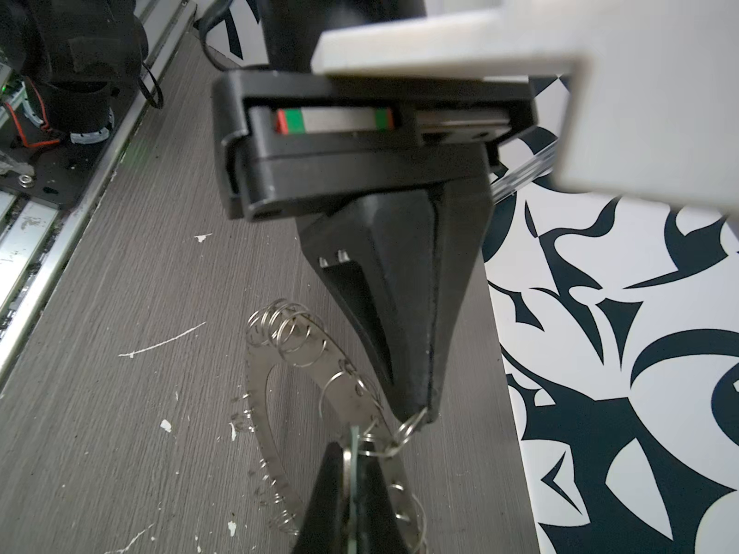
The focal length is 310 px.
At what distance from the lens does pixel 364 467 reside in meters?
0.079

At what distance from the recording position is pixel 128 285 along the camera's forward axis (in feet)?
0.955

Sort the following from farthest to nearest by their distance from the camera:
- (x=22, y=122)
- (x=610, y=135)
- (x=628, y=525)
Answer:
(x=628, y=525) → (x=22, y=122) → (x=610, y=135)

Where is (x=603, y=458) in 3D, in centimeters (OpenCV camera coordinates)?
(37.9, 27.6, 53.0)

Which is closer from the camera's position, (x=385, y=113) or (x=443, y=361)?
(x=385, y=113)

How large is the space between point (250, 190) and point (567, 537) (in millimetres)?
715

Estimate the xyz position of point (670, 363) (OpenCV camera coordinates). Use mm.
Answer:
(458, 123, 507)

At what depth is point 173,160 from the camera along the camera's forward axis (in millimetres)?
371

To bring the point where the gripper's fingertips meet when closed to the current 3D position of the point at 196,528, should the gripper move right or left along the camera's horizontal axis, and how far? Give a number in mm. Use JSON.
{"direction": "left", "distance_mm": 142}

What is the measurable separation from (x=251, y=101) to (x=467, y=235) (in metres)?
0.068

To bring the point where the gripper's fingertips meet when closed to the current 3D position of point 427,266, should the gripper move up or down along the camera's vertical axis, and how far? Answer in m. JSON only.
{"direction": "up", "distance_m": 0.054}

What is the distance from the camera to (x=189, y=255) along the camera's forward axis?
0.339 meters

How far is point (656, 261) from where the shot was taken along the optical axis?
0.557 metres

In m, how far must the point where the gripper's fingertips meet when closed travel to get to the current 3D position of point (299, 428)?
0.284

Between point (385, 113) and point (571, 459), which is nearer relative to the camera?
point (385, 113)

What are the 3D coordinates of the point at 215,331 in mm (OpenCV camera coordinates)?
(-168, 55, 326)

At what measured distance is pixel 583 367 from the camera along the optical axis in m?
0.589

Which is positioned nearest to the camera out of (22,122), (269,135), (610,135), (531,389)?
(610,135)

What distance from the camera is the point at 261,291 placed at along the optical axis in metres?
0.378

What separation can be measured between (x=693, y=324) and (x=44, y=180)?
834mm

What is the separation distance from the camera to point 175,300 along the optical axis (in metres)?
0.313

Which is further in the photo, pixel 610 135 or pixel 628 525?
pixel 628 525

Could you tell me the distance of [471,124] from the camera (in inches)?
4.01

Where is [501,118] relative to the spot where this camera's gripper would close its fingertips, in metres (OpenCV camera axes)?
(0.052, -0.102, 0.015)

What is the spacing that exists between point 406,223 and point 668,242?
0.674 m

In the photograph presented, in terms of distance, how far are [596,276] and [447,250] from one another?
2.168ft

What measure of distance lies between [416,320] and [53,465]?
0.304 metres
